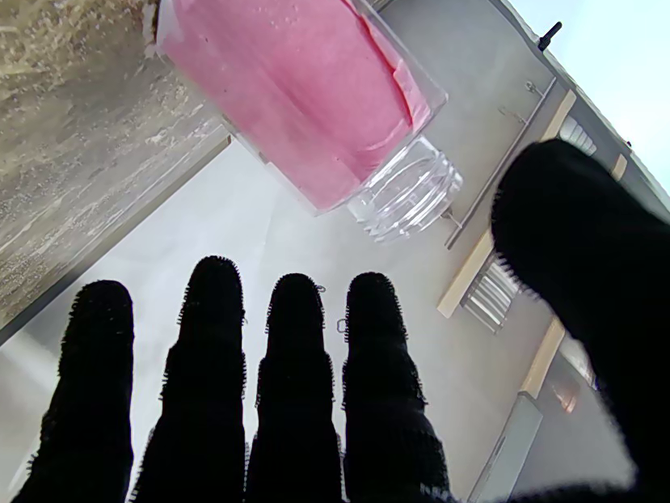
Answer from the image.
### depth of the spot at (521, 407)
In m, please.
About 0.752 m

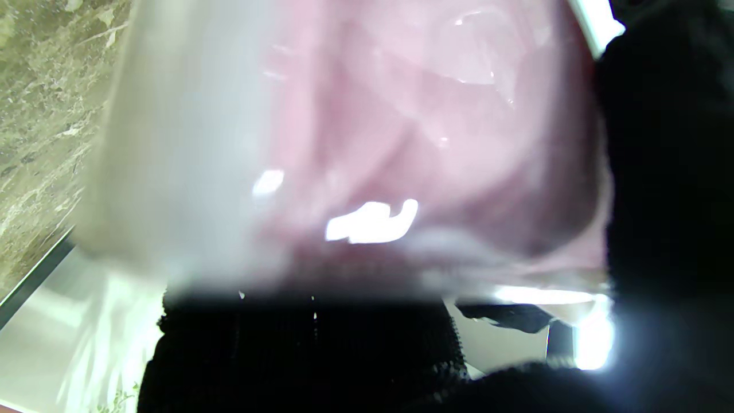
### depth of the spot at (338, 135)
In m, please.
About 0.120 m

